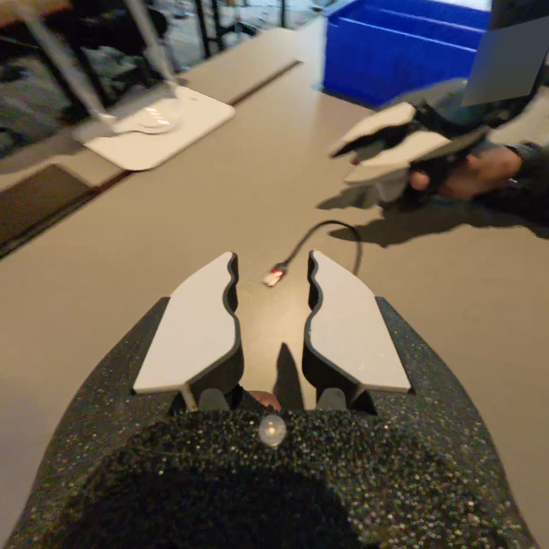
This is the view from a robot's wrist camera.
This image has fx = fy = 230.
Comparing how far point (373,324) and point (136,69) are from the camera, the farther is point (136,69).
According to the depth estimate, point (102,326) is 228 millimeters from the camera.
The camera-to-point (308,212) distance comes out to 308 millimeters.
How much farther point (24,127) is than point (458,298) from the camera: 1473 millimeters.
